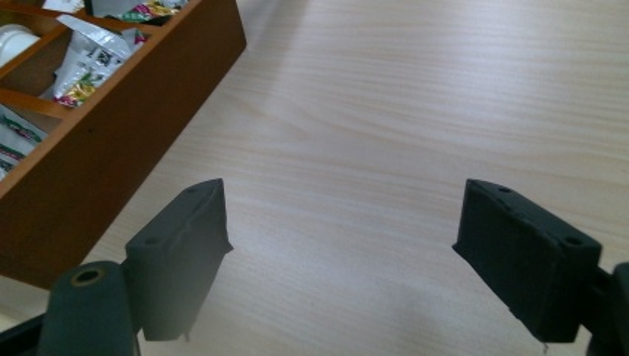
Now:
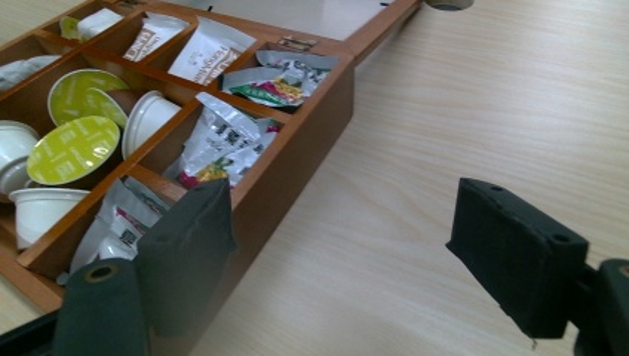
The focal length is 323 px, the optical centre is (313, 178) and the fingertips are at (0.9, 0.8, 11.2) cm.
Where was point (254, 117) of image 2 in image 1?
[121, 34]
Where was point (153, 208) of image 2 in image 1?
[20, 132]
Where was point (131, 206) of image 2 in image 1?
out of view
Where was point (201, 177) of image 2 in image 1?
[67, 94]
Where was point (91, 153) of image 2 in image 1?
out of view
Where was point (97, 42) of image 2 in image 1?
out of view
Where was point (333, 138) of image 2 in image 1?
[226, 65]
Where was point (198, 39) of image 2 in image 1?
out of view
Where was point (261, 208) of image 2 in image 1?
[136, 119]
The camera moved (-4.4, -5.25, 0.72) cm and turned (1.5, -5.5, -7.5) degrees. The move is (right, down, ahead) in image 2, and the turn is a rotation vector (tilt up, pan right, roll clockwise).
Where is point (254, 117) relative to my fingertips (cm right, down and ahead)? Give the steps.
Match in image 1: (121, 34)
Lens distortion: small
Without the rotation = (121, 34) rotated by (-1.5, 5.5, 7.5) degrees = (181, 30)
Shift in y = 30 − 117 = -87 px
Pixels from centre = 30 − 178 = -148 px
Depth = (focal length × move down − pixels from centre × move ahead) ÷ shift = (323 × (-5.25) − (-148) × 0.72) ÷ (-87) = (-1695.75 − (-106.56)) ÷ (-87) = -1589.19 ÷ (-87) = 18.3 cm
Right of the camera = (x − centre x) × depth ÷ focal length = (254 − 313) × 18.3 ÷ 323 = -3.3 cm
Down from the camera = (y − centre y) × depth ÷ focal length = (117 − 178) × 18.3 ÷ 323 = -3.5 cm
Offset = (right, down, depth) − fingertips = (-3.3, -3.5, 18.3) − (0.9, 0.8, 11.2) = (-4.2, -4.3, 7.1) cm
Would closing now pinch that exact spot? no
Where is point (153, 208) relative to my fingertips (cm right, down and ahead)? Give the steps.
Match in image 1: (20, 132)
Lens distortion: small
Without the rotation = (20, 132) rotated by (-1.5, 5.5, 7.5) degrees = (80, 111)
Shift in y = 111 − 208 = -97 px
Pixels from centre = 111 − 178 = -67 px
Depth = (focal length × move down − pixels from centre × move ahead) ÷ shift = (323 × (-5.25) − (-67) × 0.72) ÷ (-97) = (-1695.75 − (-48.24)) ÷ (-97) = -1647.51 ÷ (-97) = 17.0 cm
Right of the camera = (x − centre x) × depth ÷ focal length = (153 − 313) × 17.0 ÷ 323 = -8.4 cm
Down from the camera = (y − centre y) × depth ÷ focal length = (208 − 178) × 17.0 ÷ 323 = 1.6 cm
Offset = (right, down, depth) − fingertips = (-8.4, 1.6, 17.0) − (0.9, 0.8, 11.2) = (-9.3, 0.8, 5.8) cm
Would closing now pinch that exact spot? no
